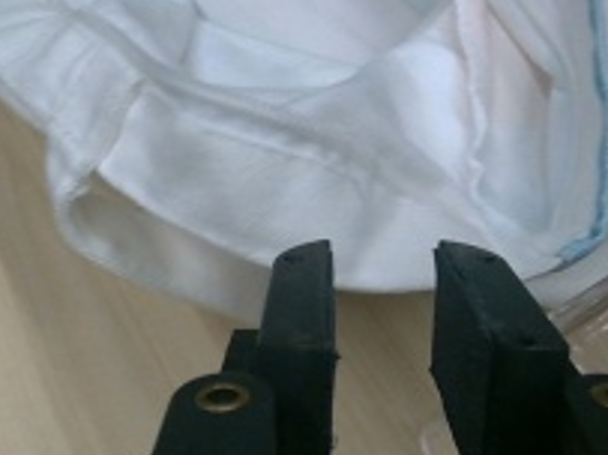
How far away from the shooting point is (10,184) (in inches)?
9.51

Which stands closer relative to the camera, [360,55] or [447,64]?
[447,64]

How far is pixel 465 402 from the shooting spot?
83 millimetres

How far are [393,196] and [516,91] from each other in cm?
5.8

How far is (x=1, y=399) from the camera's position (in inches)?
8.10

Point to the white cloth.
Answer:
(324, 121)

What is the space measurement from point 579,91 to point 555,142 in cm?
1.7

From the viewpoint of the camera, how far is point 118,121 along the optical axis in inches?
6.60

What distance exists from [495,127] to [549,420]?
13.3 centimetres

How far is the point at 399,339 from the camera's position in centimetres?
21.9

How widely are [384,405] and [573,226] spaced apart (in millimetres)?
82

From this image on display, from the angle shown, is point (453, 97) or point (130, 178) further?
point (453, 97)

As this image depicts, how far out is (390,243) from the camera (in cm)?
17.1

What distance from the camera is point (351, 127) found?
0.590ft

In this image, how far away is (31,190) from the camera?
0.789 ft

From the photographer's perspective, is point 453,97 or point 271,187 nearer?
point 271,187

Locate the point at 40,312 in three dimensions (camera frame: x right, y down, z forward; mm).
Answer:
(-88, 29, 219)

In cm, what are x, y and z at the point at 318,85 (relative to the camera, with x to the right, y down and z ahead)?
(0.5, -4.7, 21.7)
